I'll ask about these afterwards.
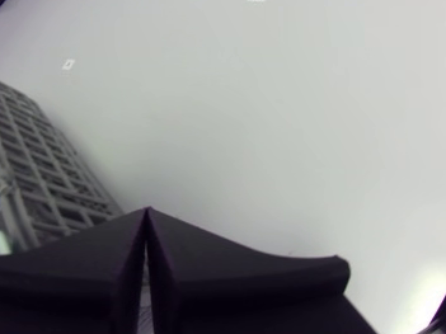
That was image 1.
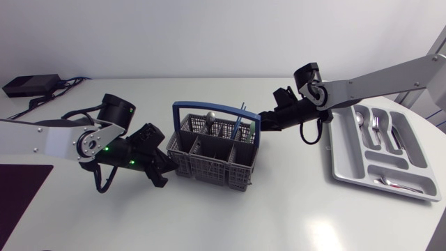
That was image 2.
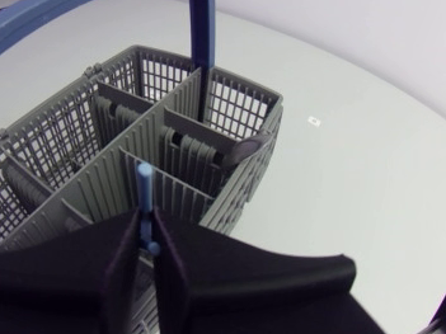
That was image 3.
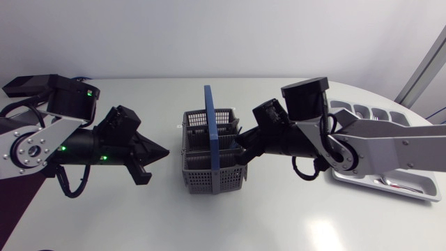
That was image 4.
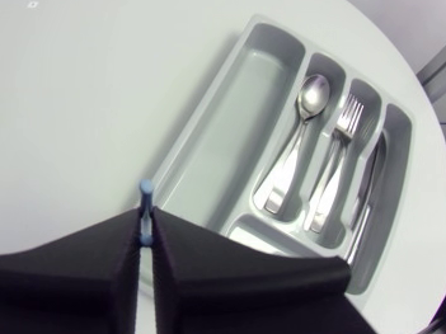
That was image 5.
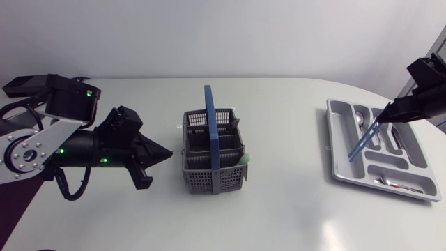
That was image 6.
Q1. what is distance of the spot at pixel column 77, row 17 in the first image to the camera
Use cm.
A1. 33.8 centimeters

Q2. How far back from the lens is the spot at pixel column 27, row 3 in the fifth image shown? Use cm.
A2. 35.4 centimeters

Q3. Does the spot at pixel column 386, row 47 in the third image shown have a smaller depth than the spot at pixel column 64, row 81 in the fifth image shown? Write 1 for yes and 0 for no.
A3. 0

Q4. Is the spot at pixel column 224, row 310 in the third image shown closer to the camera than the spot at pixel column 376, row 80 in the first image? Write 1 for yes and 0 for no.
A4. 1

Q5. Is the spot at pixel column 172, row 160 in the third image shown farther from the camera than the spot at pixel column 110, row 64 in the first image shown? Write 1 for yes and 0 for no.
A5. 0

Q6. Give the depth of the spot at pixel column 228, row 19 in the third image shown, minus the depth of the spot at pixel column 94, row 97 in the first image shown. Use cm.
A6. 35.6 centimeters

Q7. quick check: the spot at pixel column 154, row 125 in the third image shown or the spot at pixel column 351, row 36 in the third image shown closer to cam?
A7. The spot at pixel column 154, row 125 in the third image shown

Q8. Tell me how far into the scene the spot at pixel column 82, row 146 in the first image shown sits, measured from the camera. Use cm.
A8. 24.2 centimeters

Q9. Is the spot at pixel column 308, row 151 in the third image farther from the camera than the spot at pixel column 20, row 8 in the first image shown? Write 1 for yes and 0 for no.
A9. 0

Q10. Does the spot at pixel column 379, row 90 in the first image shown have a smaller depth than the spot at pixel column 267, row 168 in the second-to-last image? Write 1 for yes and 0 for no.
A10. 1

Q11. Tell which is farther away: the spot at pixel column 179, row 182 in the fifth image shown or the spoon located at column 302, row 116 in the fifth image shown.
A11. The spoon located at column 302, row 116 in the fifth image shown

